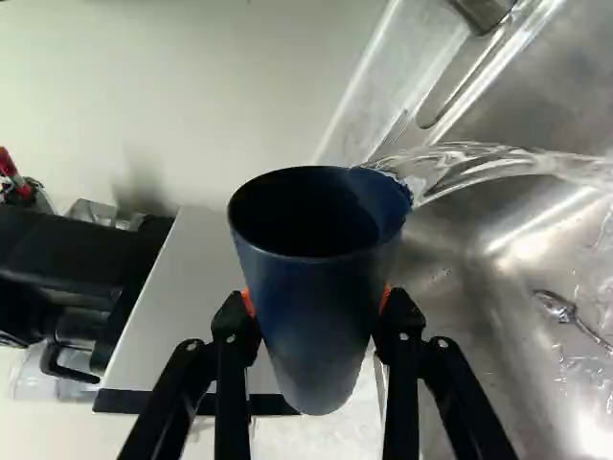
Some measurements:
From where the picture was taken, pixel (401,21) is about 29.5 cm away.
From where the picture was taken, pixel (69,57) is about 34.1 cm away.
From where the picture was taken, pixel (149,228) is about 47.9 cm away.
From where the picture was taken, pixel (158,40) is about 33.0 cm away.
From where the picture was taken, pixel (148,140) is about 45.5 cm away.
